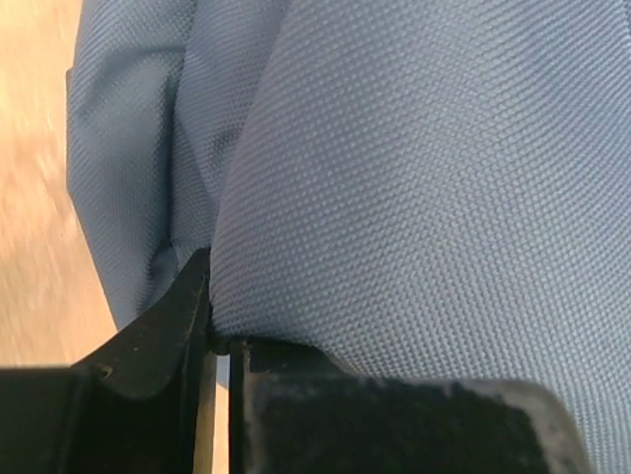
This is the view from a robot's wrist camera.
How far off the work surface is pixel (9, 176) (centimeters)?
0.0 cm
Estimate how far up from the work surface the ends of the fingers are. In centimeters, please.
7.6 cm
